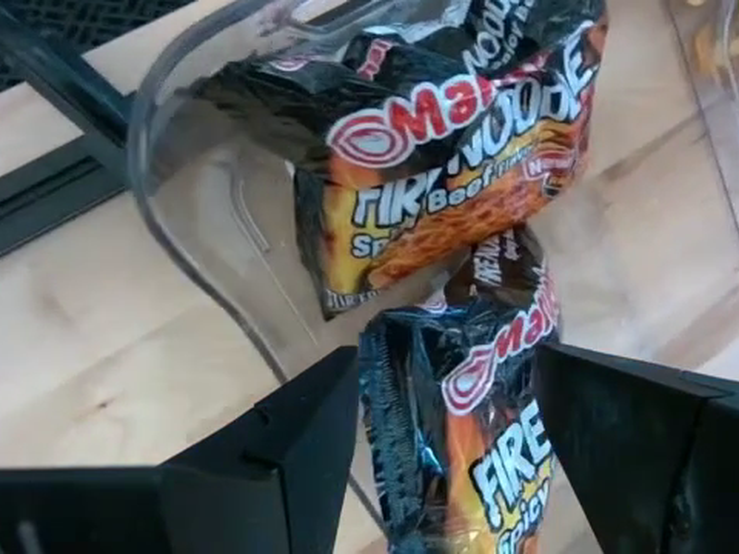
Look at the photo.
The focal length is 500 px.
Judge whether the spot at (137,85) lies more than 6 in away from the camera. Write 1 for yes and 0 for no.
1
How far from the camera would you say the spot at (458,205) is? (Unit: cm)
17.0 cm.
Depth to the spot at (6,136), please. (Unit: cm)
17.4 cm.
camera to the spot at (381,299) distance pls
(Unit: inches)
8.7 in.
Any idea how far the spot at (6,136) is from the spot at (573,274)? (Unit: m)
0.239 m.
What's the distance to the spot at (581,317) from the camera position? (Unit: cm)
25.0 cm.
